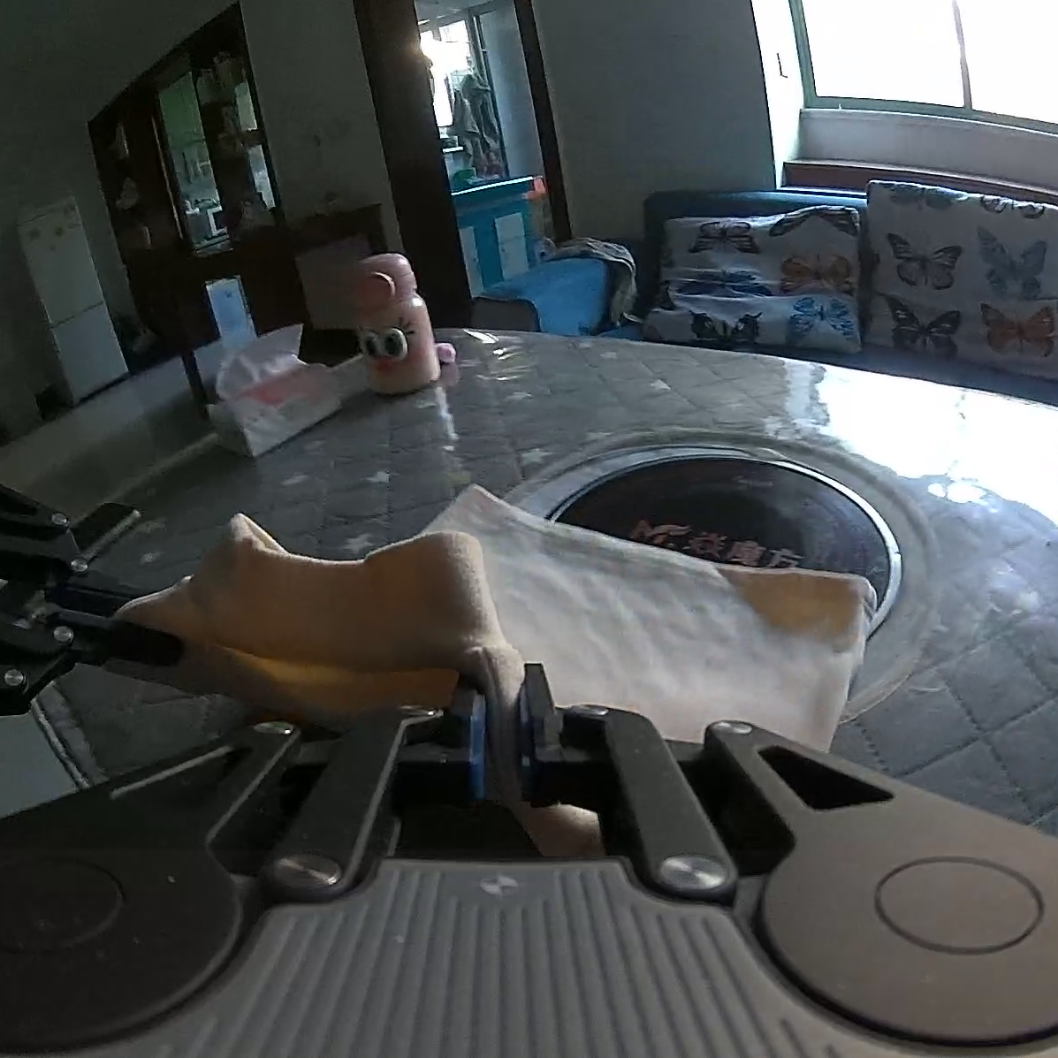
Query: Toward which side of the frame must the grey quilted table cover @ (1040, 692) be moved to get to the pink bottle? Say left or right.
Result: left
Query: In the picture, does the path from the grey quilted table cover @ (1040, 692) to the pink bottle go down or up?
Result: up
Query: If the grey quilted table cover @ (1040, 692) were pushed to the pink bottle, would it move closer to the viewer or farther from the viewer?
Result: farther
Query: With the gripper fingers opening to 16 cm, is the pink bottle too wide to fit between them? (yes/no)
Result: no
